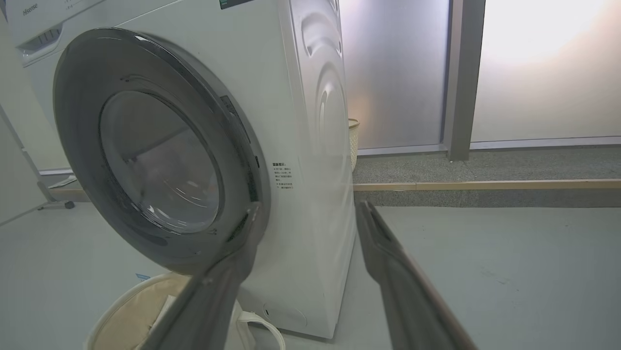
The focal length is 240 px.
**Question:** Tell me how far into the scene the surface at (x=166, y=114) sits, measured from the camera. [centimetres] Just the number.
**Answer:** 45.3

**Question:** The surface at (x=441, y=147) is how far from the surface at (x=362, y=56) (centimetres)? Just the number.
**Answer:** 60.4

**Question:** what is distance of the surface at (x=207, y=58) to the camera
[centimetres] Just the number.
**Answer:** 35.7

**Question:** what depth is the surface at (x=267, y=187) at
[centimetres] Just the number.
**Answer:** 40.7

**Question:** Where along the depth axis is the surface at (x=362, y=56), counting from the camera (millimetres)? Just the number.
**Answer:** 1158

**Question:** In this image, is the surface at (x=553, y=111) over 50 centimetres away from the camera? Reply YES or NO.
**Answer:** YES

